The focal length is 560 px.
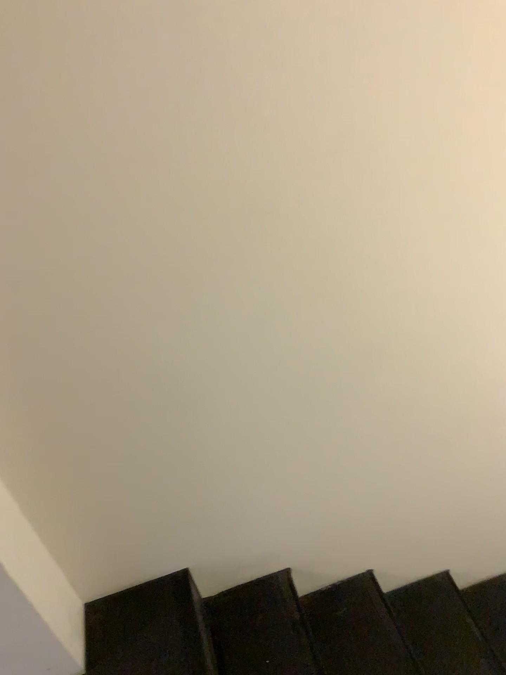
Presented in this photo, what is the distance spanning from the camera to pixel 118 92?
2.88 ft

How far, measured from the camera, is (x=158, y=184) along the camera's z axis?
0.98 metres

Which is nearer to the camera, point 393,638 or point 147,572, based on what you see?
point 147,572

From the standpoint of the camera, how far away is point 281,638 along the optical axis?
1.52 metres

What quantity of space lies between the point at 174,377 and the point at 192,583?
71 cm

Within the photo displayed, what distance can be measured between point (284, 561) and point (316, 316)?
2.81ft

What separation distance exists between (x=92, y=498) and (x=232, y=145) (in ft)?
2.85

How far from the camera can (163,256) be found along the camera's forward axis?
105cm

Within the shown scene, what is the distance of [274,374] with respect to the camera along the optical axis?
128cm

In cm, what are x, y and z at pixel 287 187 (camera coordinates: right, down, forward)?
(6, -27, 104)

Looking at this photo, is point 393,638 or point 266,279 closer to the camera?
point 266,279

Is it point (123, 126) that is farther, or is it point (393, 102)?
point (393, 102)

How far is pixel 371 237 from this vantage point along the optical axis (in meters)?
1.15

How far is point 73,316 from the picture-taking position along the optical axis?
106cm

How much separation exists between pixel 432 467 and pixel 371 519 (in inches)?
9.6

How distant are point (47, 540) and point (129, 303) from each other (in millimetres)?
680

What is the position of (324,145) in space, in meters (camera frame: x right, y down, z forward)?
(0.13, -0.34, 1.02)

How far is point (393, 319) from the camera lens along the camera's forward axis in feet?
4.21

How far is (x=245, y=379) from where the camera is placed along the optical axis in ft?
4.14

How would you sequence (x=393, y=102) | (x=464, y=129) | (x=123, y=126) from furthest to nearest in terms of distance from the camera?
(x=464, y=129)
(x=393, y=102)
(x=123, y=126)

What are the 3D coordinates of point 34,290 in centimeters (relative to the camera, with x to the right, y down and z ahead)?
(-40, -8, 102)

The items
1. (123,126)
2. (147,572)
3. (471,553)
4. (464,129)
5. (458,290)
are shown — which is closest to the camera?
(123,126)

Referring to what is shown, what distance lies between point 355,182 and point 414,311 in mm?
363
